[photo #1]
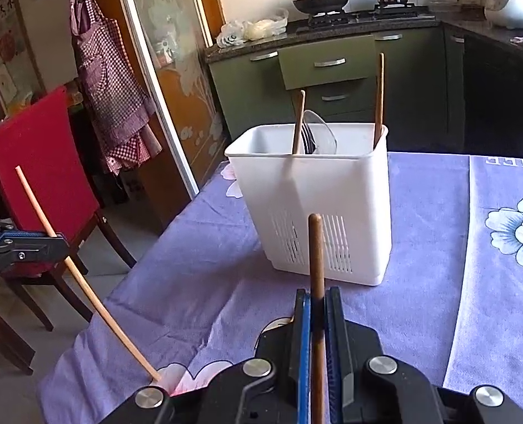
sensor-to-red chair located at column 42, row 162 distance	1.1 meters
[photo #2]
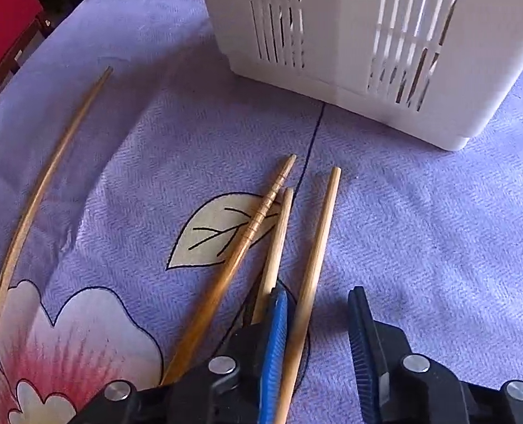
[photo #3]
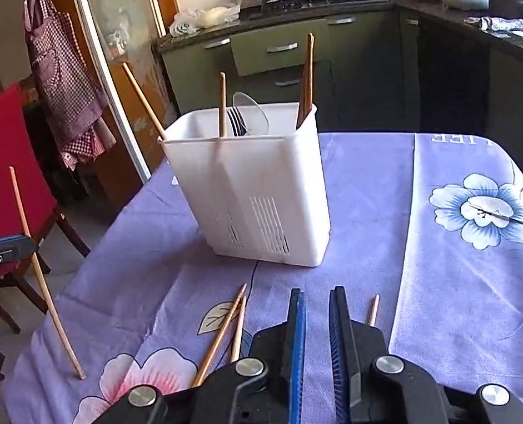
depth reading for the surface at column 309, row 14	1.5 meters
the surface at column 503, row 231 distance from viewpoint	0.3 meters
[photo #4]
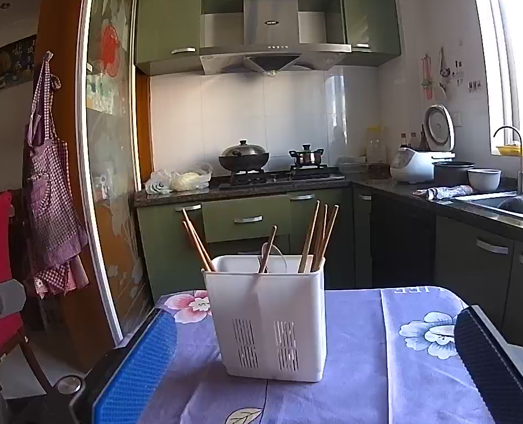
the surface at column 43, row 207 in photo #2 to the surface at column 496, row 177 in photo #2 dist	0.2 meters
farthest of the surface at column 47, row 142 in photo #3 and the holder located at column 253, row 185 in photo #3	the surface at column 47, row 142 in photo #3
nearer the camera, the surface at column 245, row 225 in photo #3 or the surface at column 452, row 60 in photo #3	the surface at column 245, row 225 in photo #3
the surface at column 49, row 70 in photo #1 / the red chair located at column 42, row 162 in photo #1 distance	2.0 meters
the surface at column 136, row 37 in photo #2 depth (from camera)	0.2 meters
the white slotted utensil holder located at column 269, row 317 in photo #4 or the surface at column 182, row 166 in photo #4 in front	the white slotted utensil holder located at column 269, row 317 in photo #4
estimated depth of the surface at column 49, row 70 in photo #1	2.4 meters
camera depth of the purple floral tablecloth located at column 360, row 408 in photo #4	0.3 meters
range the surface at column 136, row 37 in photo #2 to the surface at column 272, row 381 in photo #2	0.2 meters
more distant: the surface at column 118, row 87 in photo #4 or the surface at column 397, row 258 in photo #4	the surface at column 118, row 87 in photo #4
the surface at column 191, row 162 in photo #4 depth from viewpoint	2.4 meters
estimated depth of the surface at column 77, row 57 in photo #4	1.2 meters
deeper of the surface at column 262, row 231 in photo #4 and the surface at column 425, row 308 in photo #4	the surface at column 262, row 231 in photo #4
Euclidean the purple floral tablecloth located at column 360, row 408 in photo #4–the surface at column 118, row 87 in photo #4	1.9 meters
